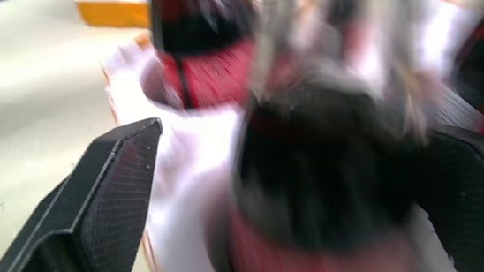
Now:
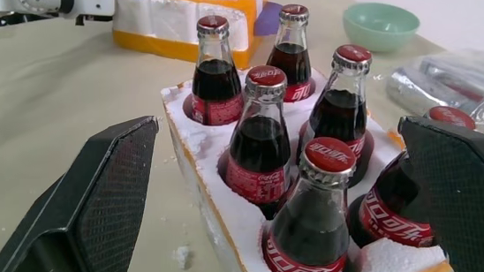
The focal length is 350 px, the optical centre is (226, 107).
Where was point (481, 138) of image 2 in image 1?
on the gripper
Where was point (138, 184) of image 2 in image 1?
on the gripper
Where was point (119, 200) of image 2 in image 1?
on the gripper
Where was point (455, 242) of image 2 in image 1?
on the gripper
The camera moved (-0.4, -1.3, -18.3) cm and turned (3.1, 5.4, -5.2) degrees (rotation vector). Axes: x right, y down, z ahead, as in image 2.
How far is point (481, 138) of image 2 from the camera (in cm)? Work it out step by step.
In image 1: it moves with the camera, so can't triangulate
Depth ≈ 7.5 cm
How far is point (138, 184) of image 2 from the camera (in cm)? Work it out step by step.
In image 1: it moves with the camera, so can't triangulate
Depth ≈ 8.5 cm
